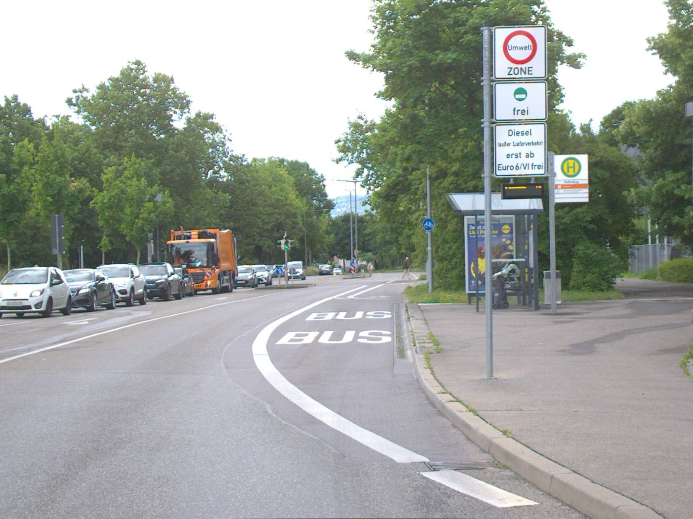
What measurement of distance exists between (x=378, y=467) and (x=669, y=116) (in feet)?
118

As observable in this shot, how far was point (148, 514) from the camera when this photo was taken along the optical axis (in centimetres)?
885

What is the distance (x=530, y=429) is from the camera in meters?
11.8

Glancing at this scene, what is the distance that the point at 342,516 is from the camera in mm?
8736

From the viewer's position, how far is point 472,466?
34.8 ft

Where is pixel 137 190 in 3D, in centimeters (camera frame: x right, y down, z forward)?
(-1067, -350, 7564)

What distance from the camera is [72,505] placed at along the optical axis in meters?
9.17

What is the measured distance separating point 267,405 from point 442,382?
2404 millimetres

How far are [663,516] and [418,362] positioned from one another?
13.6m

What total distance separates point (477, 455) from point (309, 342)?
1452 cm

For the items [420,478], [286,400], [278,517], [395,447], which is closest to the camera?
[278,517]

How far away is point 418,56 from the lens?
40305mm

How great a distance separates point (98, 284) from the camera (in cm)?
4743

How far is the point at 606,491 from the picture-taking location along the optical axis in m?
8.68

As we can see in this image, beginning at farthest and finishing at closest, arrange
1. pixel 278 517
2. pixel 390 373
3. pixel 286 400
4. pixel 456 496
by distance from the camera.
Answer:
pixel 390 373
pixel 286 400
pixel 456 496
pixel 278 517

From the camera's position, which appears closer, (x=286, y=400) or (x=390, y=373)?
(x=286, y=400)

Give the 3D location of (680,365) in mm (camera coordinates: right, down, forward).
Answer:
(4191, 1326, 18630)

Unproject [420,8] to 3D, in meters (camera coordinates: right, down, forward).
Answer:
(2.03, -6.83, 40.63)

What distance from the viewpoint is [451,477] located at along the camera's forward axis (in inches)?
404

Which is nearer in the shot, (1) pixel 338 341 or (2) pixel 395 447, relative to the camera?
(2) pixel 395 447

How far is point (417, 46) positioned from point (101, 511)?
32.6 m

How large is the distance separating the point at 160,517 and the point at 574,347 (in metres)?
13.6

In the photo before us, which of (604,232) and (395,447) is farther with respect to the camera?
(604,232)
